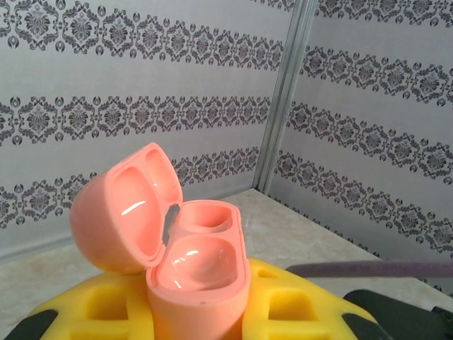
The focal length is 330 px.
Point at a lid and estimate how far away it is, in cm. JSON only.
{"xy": [127, 244], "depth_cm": 5.8}
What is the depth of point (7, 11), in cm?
40.0
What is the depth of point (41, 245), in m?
0.54
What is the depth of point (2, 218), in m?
0.49
